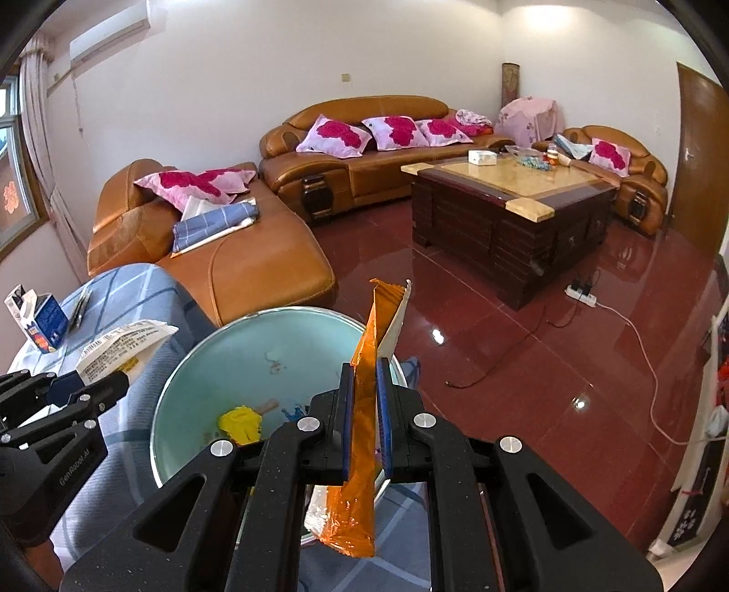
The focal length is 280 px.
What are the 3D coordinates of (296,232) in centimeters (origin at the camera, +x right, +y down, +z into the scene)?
(-22.1, -23.3, 94.2)

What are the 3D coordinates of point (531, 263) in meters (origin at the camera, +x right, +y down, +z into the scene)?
(0.639, -0.132, 0.915)

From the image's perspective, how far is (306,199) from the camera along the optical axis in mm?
1693

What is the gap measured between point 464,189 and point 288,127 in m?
1.719

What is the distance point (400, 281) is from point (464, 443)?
1.272 m

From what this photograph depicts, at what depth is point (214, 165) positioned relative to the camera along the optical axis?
6.737ft

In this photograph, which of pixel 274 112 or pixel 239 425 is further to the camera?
pixel 274 112

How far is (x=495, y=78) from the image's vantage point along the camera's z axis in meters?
2.779

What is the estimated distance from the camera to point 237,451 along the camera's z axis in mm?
62

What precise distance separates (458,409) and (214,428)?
2.403 ft

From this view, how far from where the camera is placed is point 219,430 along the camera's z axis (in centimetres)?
26.1

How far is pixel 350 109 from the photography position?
2.074 meters

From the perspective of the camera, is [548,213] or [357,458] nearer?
[357,458]

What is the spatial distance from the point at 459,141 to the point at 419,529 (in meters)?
2.632

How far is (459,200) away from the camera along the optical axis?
1.097 metres

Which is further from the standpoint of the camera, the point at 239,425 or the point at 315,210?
the point at 315,210

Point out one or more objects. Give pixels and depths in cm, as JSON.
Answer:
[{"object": "orange wrapper", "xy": [362, 436], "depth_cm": 10.4}]

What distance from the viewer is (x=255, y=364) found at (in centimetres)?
29.4
